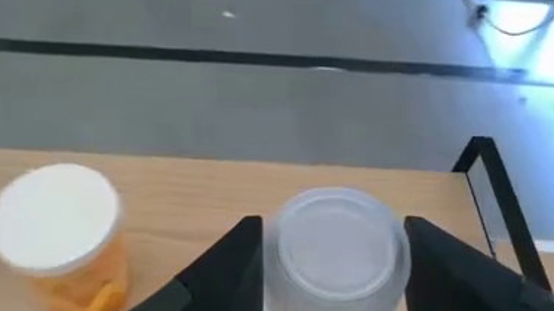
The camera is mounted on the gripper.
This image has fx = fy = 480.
Going 0.1 m along the direction the fingers point: short of the white cap located at (55, 208) still?
Options: Yes | No
No
The white cap located at (55, 208), relative to the gripper: left side or right side?
Options: left | right
left
